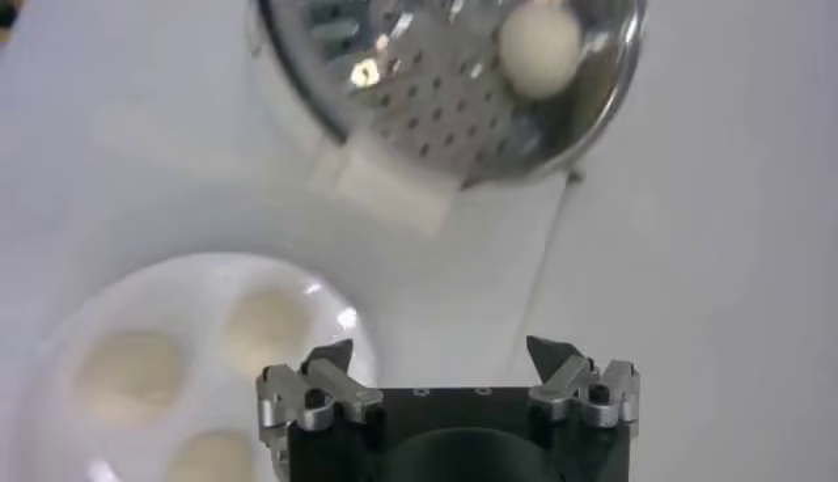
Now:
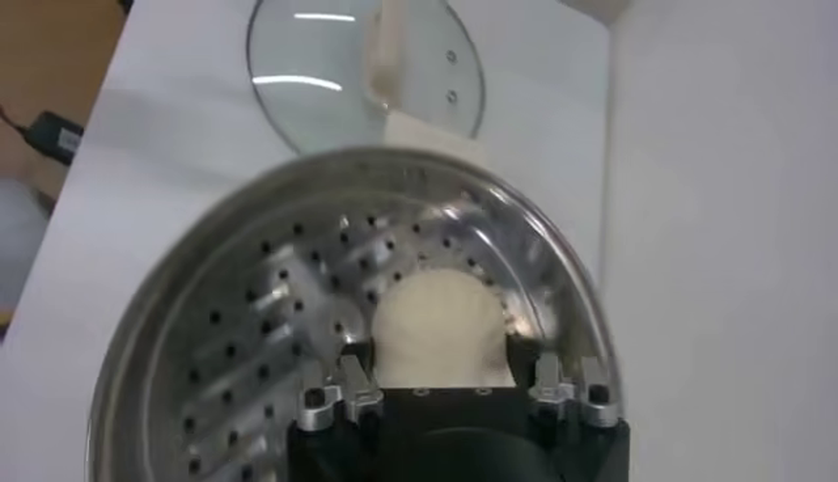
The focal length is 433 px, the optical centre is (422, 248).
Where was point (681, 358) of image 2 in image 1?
[655, 160]
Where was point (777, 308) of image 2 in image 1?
[752, 116]
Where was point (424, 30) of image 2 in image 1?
out of view
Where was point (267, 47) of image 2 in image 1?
out of view
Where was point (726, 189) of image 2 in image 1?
[744, 22]
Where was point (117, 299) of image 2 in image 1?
out of view
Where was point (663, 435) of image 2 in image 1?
[620, 219]
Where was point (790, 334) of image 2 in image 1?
[755, 135]
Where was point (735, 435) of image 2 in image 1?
[682, 212]
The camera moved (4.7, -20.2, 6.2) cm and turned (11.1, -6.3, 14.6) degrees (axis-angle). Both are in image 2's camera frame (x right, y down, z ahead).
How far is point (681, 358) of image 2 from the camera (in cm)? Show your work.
Match in image 1: (655, 160)
Lens distortion: small
Corrected for the turn = (655, 160) rotated by (-11.1, 6.3, -14.6) degrees = (690, 178)
Shift in y = 178 - 358 = -180 px
Pixels from centre = 178 - 248 = -70 px
Depth = (focal length * move down - pixels from centre * move ahead) / shift = (433 * (-20.2) - (-70) * 6.2) / (-180) = (-8746.6 - (-434)) / (-180) = -8312.6 / (-180) = 46.2 cm
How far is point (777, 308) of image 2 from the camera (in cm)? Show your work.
Match in image 1: (752, 116)
Lens distortion: small
Corrected for the turn = (752, 116) rotated by (-11.1, 6.3, -14.6) degrees = (774, 109)
Shift in y = 109 - 308 = -199 px
Pixels from centre = 109 - 248 = -139 px
Depth = (focal length * move down - pixels from centre * move ahead) / shift = (433 * (-20.2) - (-139) * 6.2) / (-199) = (-8746.6 - (-861.8)) / (-199) = -7884.8 / (-199) = 39.6 cm
